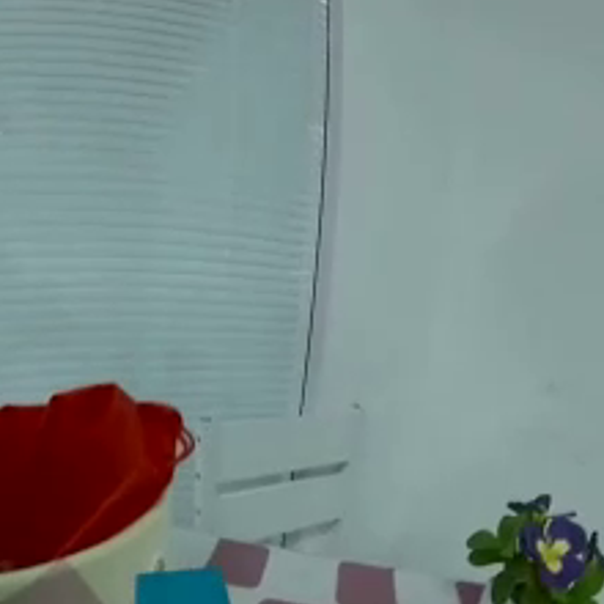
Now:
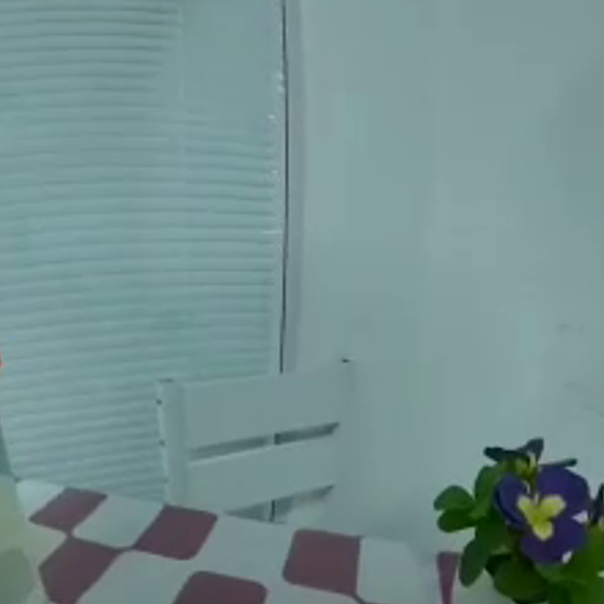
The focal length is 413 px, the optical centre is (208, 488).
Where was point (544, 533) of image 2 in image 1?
[556, 568]
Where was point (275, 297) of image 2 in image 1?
[301, 347]
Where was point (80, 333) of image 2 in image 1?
[124, 370]
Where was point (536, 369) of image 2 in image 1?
[527, 422]
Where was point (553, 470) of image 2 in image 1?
[559, 520]
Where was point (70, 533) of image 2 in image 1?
hidden
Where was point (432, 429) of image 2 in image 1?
[431, 470]
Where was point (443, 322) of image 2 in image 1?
[445, 375]
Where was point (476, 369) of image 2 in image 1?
[473, 418]
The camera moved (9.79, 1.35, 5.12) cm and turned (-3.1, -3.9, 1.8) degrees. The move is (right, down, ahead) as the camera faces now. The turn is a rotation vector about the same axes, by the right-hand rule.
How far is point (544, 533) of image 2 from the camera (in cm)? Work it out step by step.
In image 1: (556, 568)
Lens distortion: too large to triangulate
Estimated depth ≈ 19.2 cm
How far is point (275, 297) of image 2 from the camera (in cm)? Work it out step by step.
In image 1: (301, 347)
Lens distortion: too large to triangulate
Estimated depth ≈ 64.7 cm
